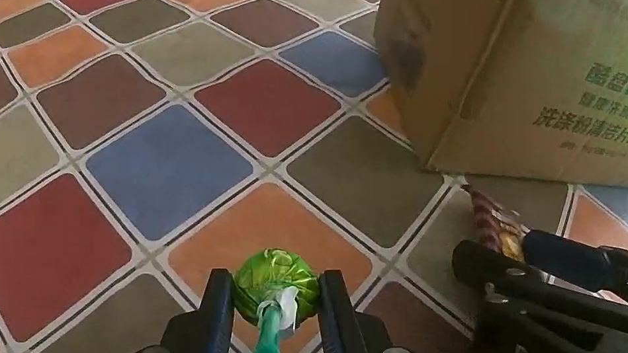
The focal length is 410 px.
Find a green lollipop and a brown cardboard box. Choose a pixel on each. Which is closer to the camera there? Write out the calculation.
Green lollipop: at (278, 291), depth ~ 10.4 cm
Brown cardboard box: at (524, 40), depth ~ 14.1 cm
Compare the depths: 10.4 < 14.1
Closer to the camera: green lollipop
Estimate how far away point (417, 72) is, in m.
0.216
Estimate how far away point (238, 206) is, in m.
0.188
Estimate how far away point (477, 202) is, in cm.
18.8
